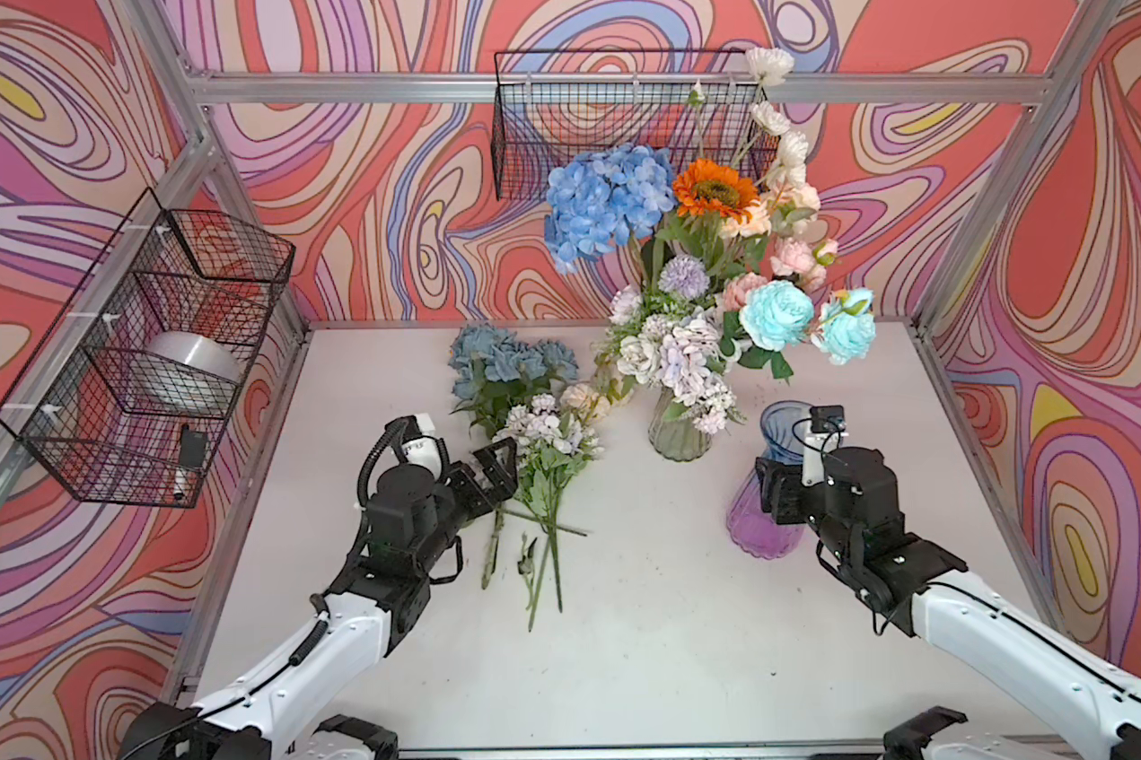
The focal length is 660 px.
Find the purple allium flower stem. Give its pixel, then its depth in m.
(683, 275), 0.822 m
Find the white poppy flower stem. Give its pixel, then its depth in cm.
(768, 64), 76.7 cm
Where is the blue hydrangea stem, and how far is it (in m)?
(602, 199), 0.722 m
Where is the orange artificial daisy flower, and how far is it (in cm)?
(705, 185), 77.1 cm
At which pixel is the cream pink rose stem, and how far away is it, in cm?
(785, 208), 85.3 cm
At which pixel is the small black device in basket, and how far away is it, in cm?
(192, 449), 74.1 cm
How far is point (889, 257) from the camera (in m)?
1.191
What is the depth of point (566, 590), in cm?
90.8
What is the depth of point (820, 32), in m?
0.911
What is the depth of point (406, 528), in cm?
64.0
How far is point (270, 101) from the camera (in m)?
0.955
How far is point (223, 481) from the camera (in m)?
1.021
